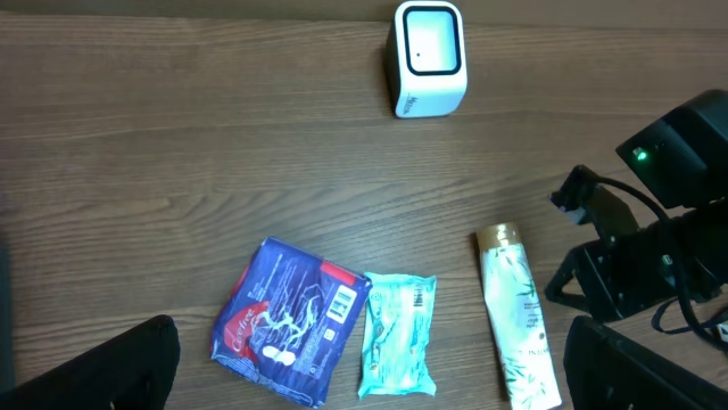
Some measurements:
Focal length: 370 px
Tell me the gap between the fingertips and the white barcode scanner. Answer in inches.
Approximately 17.0 in

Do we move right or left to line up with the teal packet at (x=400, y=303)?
Right

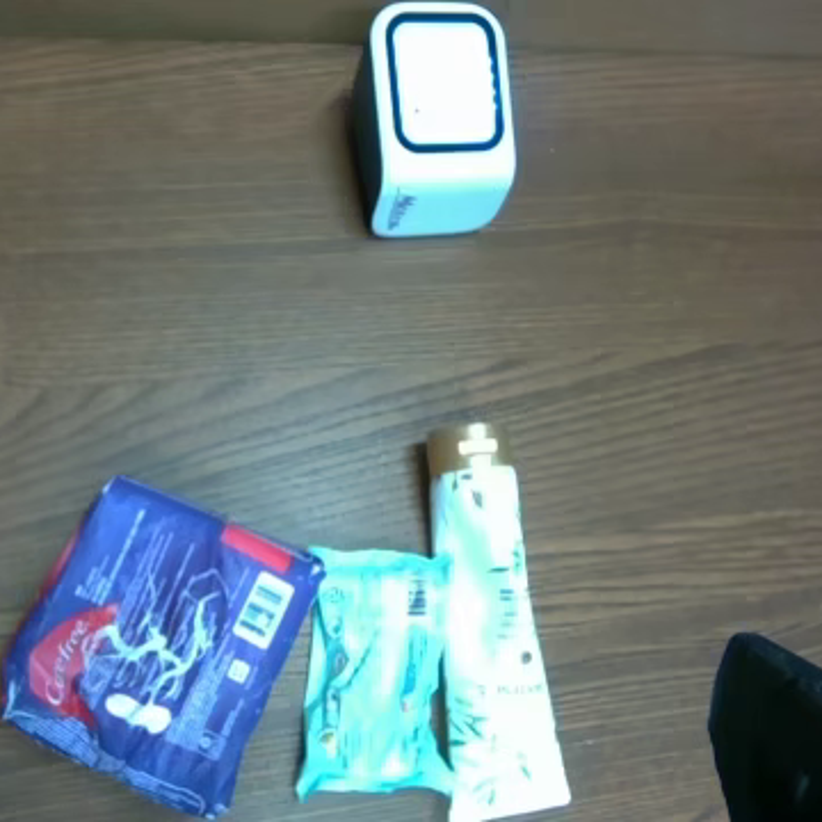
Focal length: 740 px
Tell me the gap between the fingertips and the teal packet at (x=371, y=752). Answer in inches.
Approximately 12.4 in

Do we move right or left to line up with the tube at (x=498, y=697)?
Right

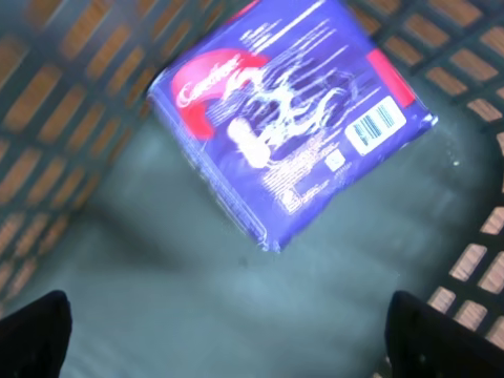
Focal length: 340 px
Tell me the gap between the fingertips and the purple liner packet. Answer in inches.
Approximately 5.1 in

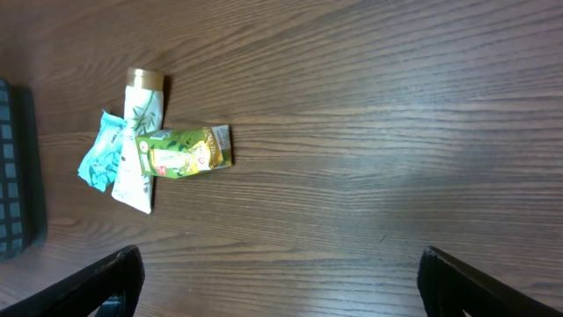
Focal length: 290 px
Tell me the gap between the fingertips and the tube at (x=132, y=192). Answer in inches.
Approximately 16.1 in

